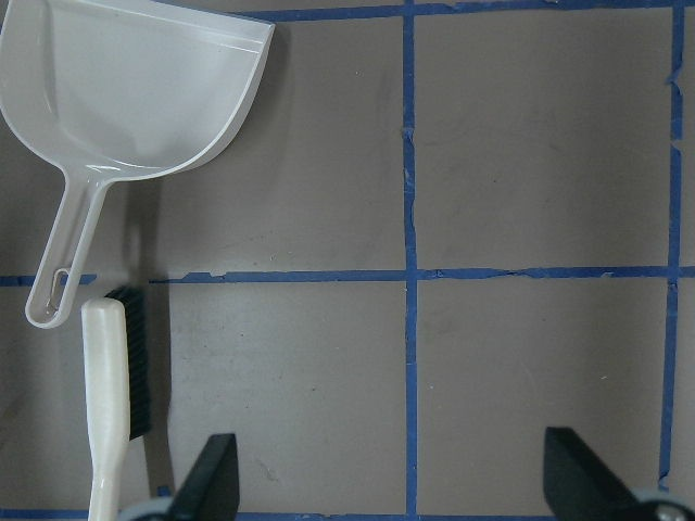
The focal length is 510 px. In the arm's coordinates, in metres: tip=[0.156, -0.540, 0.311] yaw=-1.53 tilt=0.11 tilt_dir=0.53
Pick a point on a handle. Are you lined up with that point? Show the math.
Handle: at (49, 303)
Spot straight below the gripper: (381, 317)
Offset right in the image ≈ -0.265 m
Offset up in the image ≈ 0.027 m
Image right, in the arm's axes = (cos(yaw), sin(yaw)) = (cos(-1.53), sin(-1.53)) = (0.041, -0.999)
Image up, in the arm's axes = (-sin(yaw), cos(yaw)) = (0.999, 0.041)
Move = offset right × image right + offset up × image up = -0.265 × (0.041, -0.999) + 0.027 × (0.999, 0.041) = (0.016, 0.266) m
New position = tip + move = (0.156, -0.540) + (0.016, 0.266) = (0.172, -0.274) m
Length of the move = √(0.016² + 0.266²) = 0.266 m
Lined up (within 0.02 m)? 0.266 ≥ 0.02, so no
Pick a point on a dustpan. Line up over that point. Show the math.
Dustpan: at (122, 89)
Spot straight below the gripper: (381, 317)
Offset right in the image ≈ -0.234 m
Offset up in the image ≈ 0.218 m
Image right, in the arm's axes = (cos(yaw), sin(yaw)) = (cos(-1.53), sin(-1.53)) = (0.041, -0.999)
Image up, in the arm's axes = (-sin(yaw), cos(yaw)) = (0.999, 0.041)
Move = offset right × image right + offset up × image up = -0.234 × (0.041, -0.999) + 0.218 × (0.999, 0.041) = (0.208, 0.243) m
New position = tip + move = (0.156, -0.540) + (0.208, 0.243) = (0.364, -0.297) m
Length of the move = √(0.208² + 0.243²) = 0.320 m
Lined up before moving (within 0.02 m)? 0.320 ≥ 0.02, so no
